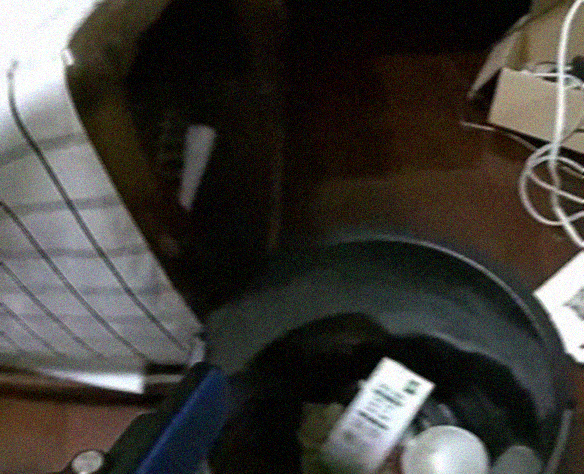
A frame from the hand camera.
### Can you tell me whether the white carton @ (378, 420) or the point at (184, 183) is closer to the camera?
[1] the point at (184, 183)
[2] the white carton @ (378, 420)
2

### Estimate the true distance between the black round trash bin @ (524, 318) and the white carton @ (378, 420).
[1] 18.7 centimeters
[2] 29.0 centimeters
1

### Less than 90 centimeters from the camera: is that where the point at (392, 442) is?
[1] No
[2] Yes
2

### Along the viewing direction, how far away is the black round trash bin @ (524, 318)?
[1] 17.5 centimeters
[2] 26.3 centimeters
2

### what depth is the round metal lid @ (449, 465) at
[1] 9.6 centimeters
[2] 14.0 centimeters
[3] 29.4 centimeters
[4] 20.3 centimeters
3

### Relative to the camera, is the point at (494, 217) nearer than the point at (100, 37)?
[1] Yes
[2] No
2

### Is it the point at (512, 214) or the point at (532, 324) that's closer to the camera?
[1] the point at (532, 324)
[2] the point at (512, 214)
1

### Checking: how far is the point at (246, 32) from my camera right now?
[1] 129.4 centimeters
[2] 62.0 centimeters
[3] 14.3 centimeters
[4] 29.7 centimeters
2

